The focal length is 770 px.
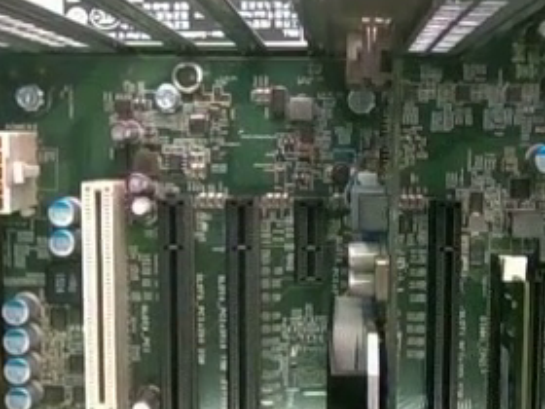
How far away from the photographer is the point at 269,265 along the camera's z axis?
0.782ft

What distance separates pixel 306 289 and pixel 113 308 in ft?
0.19

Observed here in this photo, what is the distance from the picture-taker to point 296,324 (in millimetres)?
239

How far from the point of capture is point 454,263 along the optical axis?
230 mm

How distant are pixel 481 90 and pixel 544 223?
0.04 metres

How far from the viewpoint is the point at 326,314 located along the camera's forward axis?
0.781ft

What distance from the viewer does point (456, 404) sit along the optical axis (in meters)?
0.23

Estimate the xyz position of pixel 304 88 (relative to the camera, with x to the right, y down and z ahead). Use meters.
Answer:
(0.010, -0.035, 0.234)

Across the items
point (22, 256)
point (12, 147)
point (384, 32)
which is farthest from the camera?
point (22, 256)

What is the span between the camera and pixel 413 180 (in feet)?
0.76

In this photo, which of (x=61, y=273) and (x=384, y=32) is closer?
(x=384, y=32)

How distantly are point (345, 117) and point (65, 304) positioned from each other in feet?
0.34

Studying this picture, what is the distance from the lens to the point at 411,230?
0.23 metres

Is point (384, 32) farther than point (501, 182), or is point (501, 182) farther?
point (501, 182)

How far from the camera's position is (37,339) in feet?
0.80

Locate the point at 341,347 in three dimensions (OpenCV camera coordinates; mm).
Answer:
(15, 32, 169)

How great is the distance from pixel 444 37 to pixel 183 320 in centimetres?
11.7

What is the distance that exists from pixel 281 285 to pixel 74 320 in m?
0.07

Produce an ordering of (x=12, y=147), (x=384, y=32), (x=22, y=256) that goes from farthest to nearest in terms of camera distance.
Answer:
(x=22, y=256) → (x=12, y=147) → (x=384, y=32)

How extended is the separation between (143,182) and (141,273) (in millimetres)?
29

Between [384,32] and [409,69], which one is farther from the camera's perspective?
[409,69]

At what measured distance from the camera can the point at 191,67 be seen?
236mm

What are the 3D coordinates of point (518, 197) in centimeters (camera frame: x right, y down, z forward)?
(7.6, -0.2, 22.9)
